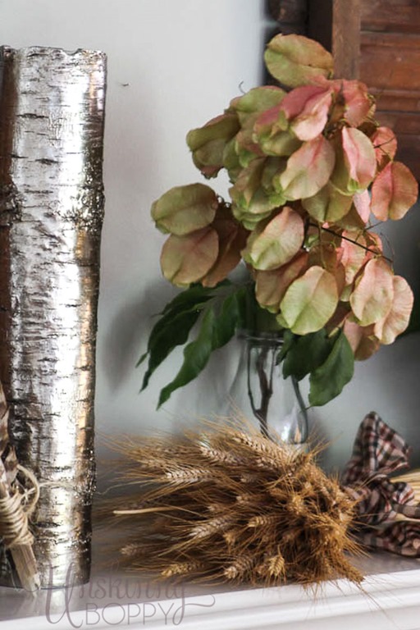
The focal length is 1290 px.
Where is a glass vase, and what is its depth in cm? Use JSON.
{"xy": [267, 389], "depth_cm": 144.9}
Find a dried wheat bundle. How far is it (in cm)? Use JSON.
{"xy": [234, 509], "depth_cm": 127.8}
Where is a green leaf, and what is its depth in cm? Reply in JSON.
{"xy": [193, 357], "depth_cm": 146.1}
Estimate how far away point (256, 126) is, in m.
1.236
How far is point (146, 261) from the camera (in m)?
1.548
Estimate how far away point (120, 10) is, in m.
1.505
